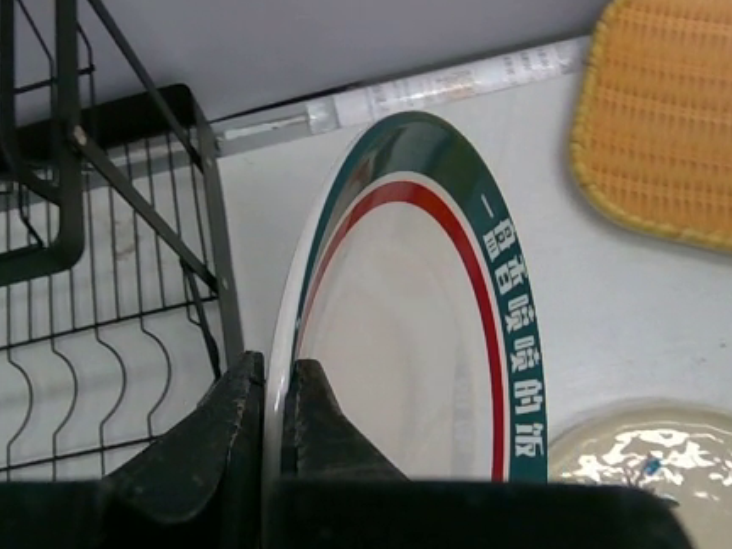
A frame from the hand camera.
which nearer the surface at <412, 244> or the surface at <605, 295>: The surface at <412, 244>.
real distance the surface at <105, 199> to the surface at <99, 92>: 8.1 cm.
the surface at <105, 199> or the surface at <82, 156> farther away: The surface at <105, 199>.
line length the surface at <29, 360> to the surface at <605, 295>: 40.6 cm.
